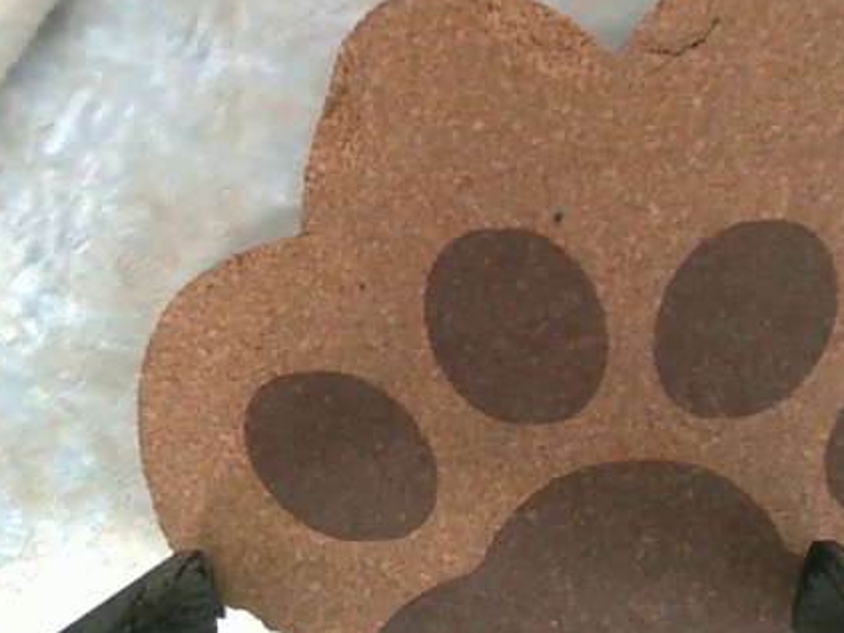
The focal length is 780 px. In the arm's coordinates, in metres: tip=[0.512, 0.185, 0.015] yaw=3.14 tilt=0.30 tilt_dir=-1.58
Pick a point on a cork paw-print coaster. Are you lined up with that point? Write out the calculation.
Cork paw-print coaster: at (605, 402)
Where the gripper would land: (509, 581)
Error right in the image ≈ 0.012 m
Error up in the image ≈ 0.023 m
Image right, in the arm's axes = (cos(yaw), sin(yaw)) = (cos(3.14), sin(3.14)) = (-1.000, 0.002)
Image up, in the arm's axes = (-sin(yaw), cos(yaw)) = (-0.002, -1.000)
Move = error right × image right + error up × image up = 0.012 × (-1.000, 0.002) + 0.023 × (-0.002, -1.000) = (-0.012, -0.023) m
Goal = tip + move = (0.512, 0.185) + (-0.012, -0.023) = (0.500, 0.162) m
Length of the move = √((-0.012)² + (-0.023)²) = 0.026 m
Lined up (within 0.02 m)? 0.026 ≥ 0.02, so no
